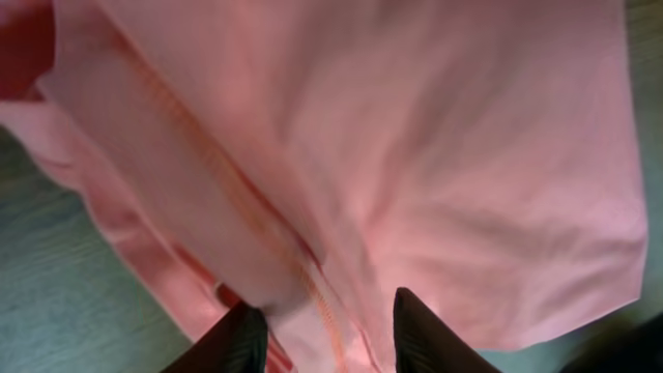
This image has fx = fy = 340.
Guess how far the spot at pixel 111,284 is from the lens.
Estimated at 5.6in.
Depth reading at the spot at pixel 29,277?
The depth is 5.1in.
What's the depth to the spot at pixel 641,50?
I'd say 7.4in.
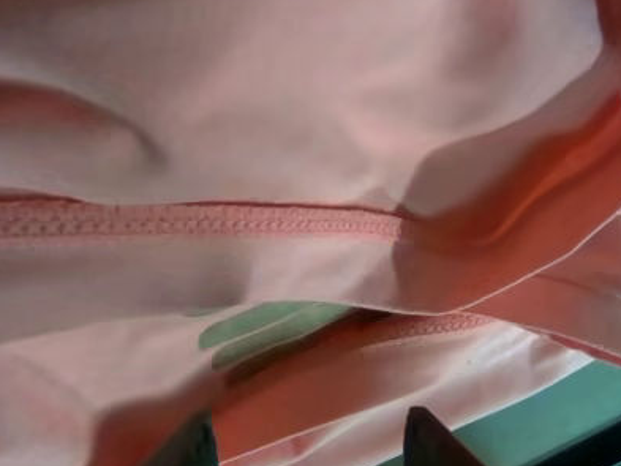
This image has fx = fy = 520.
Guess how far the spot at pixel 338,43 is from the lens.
Estimated at 3.6in.
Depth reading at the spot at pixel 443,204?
The depth is 5.0in.
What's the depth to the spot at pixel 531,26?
I'd say 4.0in.
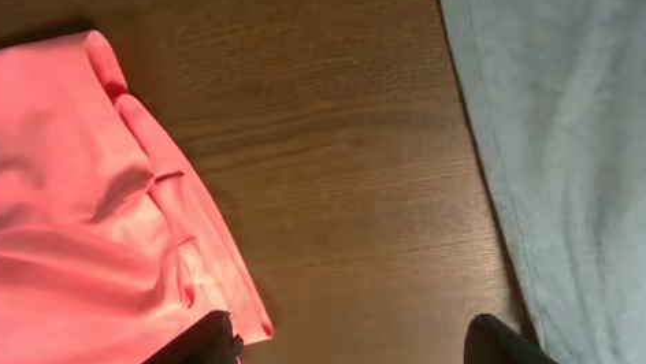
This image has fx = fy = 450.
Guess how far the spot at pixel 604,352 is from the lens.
Estimated at 10.1in.
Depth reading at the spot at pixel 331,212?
The depth is 10.2in.
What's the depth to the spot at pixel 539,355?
I'd say 2.8in.
